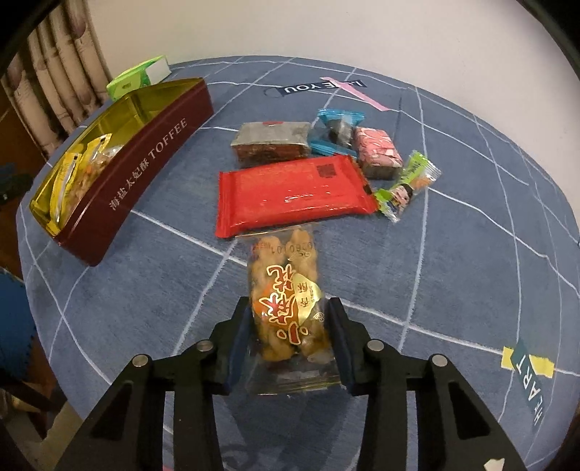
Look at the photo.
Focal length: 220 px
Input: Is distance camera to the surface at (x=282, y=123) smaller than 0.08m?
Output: nope
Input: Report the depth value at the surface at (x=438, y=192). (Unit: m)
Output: roughly 0.168m
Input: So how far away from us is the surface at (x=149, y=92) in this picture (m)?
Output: roughly 0.226m
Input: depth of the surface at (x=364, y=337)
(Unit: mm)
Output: roughly 82mm
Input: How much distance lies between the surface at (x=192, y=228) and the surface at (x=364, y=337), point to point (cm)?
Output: roughly 13.8cm
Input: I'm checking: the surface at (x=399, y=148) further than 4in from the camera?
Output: yep
